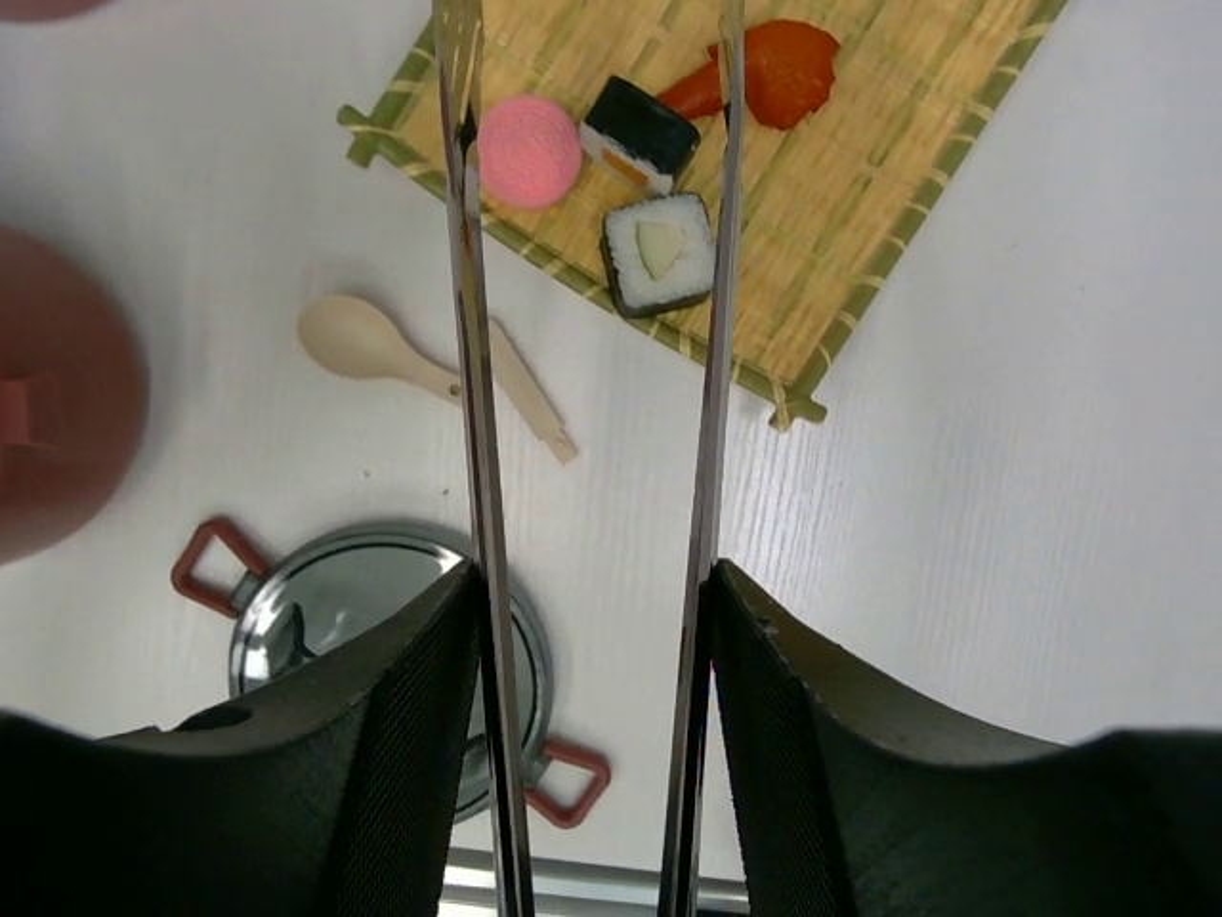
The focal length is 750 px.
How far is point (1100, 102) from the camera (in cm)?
31.0
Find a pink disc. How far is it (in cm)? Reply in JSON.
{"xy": [527, 142], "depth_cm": 29.8}
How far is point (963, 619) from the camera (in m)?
0.342
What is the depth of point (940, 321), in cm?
32.3
